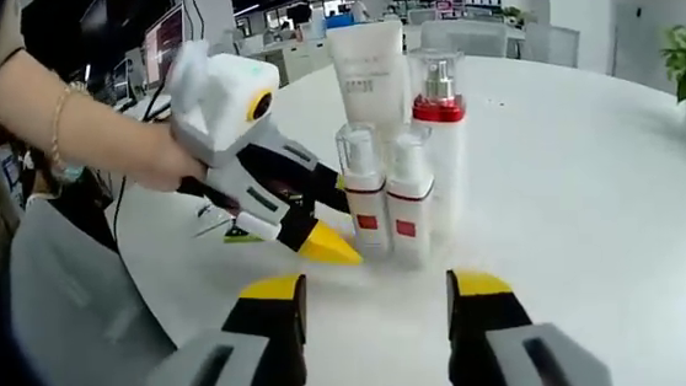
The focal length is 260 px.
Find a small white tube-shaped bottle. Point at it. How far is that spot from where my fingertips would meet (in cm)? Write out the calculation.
Where the fingertips would meet: pixel (397, 264), depth ~ 12.8 cm
Small white tube-shaped bottle: pixel (360, 166), depth ~ 17.1 cm
Forward = object depth - fingertip depth = 17.1 - 12.8 = 4.3 cm
Right of the fingertips ~ -2.2 cm
Down from the fingertips ~ -5.1 cm
Distance = sqrt(forward**2 + right**2 + down**2) = sqrt(4.3**2 + (-2.2)**2 + (-5.1)**2) = 7.0 cm
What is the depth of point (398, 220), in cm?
18.0
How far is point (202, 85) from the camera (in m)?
0.127
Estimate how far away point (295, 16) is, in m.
3.713
